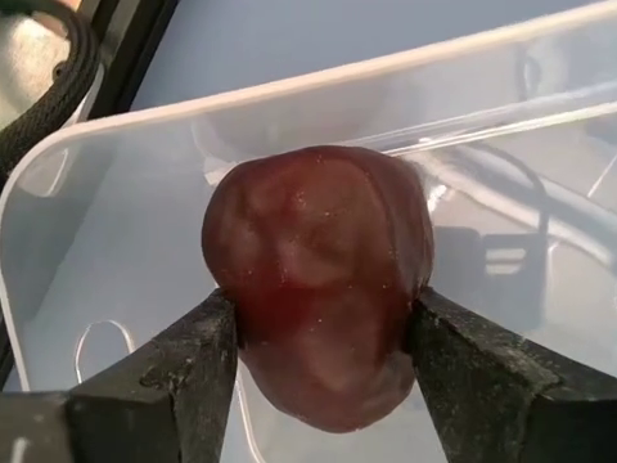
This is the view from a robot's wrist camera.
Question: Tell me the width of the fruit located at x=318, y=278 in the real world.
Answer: 4.9 cm.

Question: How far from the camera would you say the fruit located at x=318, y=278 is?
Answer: 8.5 cm.

